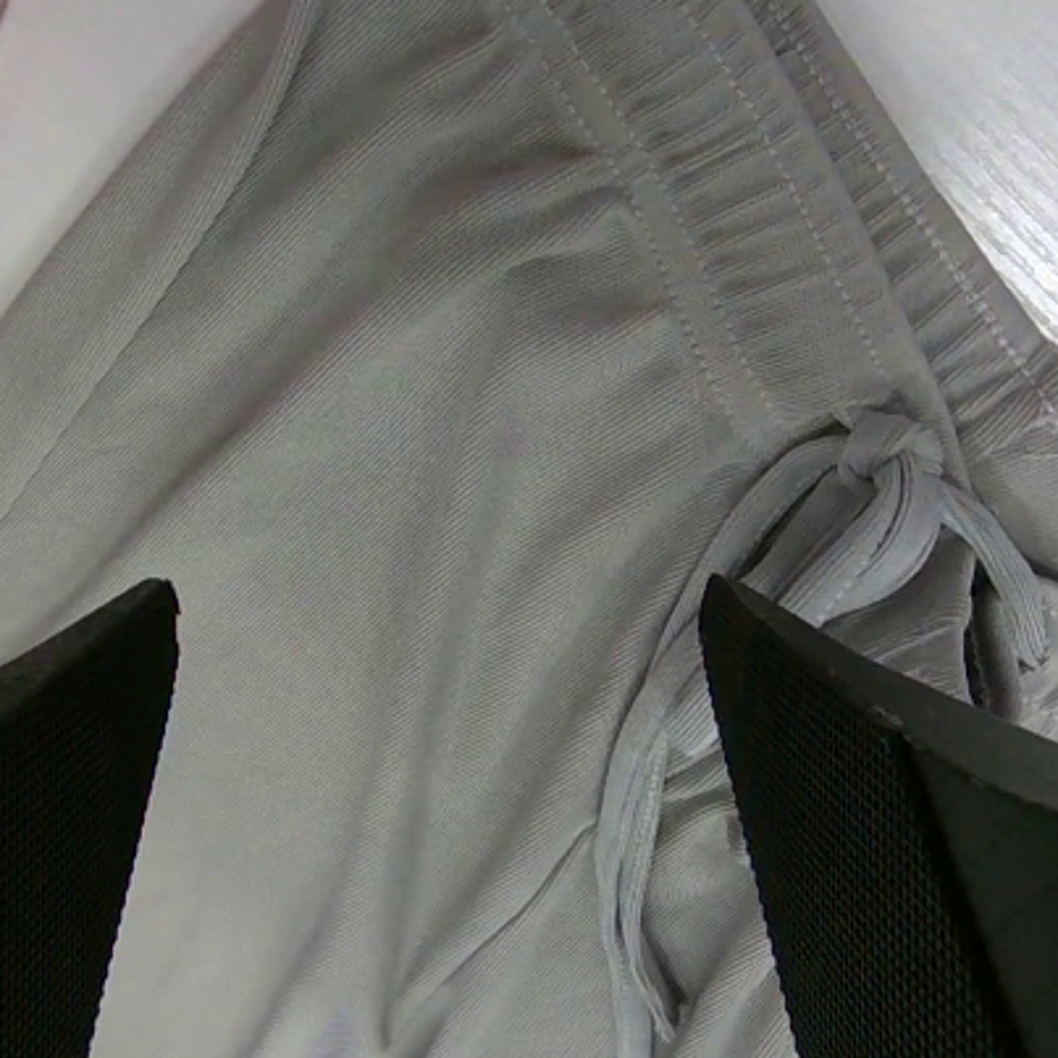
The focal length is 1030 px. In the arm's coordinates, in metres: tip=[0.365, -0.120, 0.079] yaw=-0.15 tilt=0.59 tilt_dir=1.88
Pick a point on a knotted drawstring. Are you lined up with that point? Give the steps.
Knotted drawstring: at (867, 502)
Going straight down, the gripper lands at: (527, 456)
Gap right in the picture: about 0.063 m
Gap up in the picture: about 0.002 m
Picture right, in the arm's axes = (cos(yaw), sin(yaw)) = (cos(-0.15), sin(-0.15)) = (0.989, -0.149)
Picture up, in the arm's axes = (-sin(yaw), cos(yaw)) = (0.149, 0.989)
Move = gap right * picture right + gap up * picture up = 0.063 * (0.989, -0.149) + 0.002 * (0.149, 0.989) = (0.063, -0.007) m
Goal = tip + move = (0.365, -0.120) + (0.063, -0.007) = (0.428, -0.127) m
Length of the move = sqrt(0.063^2 + (-0.007)^2) = 0.063 m
Lined up (within 0.02 m)? 0.063 >= 0.02, so no
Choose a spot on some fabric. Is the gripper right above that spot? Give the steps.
Fabric: at (536, 227)
Going straight down, the gripper lands at: (527, 456)
Gap right in the picture: about 0.001 m
Gap up in the picture: about 0.046 m
Picture right, in the arm's axes = (cos(yaw), sin(yaw)) = (cos(-0.15), sin(-0.15)) = (0.989, -0.149)
Picture up, in the arm's axes = (-sin(yaw), cos(yaw)) = (0.149, 0.989)
Move = gap right * picture right + gap up * picture up = 0.001 * (0.989, -0.149) + 0.046 * (0.149, 0.989) = (0.008, 0.045) m
Goal = tip + move = (0.365, -0.120) + (0.008, 0.045) = (0.373, -0.075) m
Length of the move = sqrt(0.008^2 + 0.045^2) = 0.046 m
Lined up (within 0.02 m)? 0.046 >= 0.02, so no
